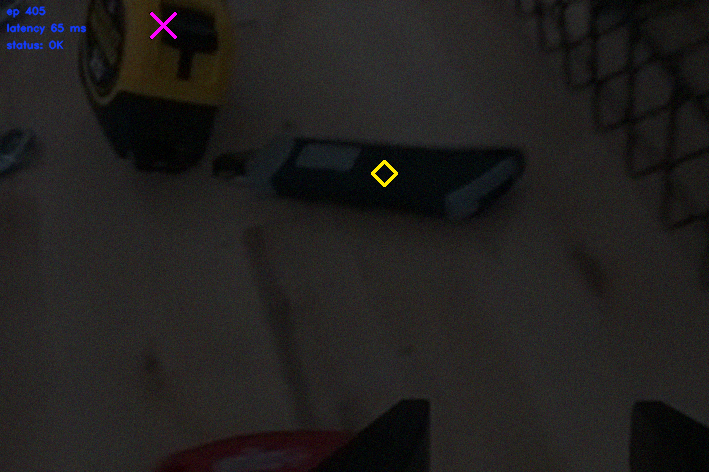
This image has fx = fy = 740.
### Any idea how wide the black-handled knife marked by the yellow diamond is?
30 mm.

